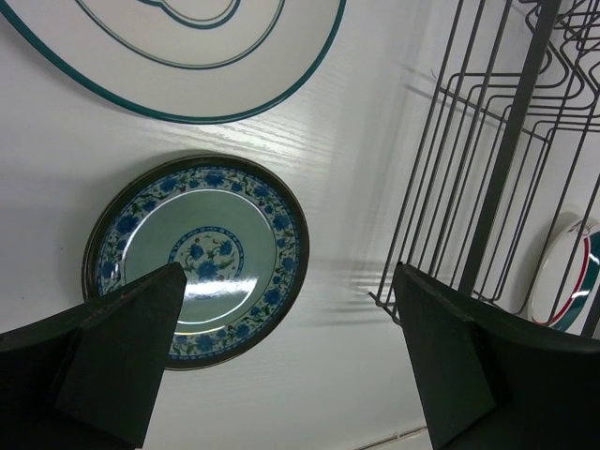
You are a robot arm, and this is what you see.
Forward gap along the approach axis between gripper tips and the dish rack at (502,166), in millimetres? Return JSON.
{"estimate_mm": 91}
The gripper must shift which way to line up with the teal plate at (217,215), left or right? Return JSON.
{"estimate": "left"}
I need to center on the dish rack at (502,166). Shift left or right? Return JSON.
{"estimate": "right"}
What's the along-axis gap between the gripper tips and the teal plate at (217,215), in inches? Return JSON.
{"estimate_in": 3.3}
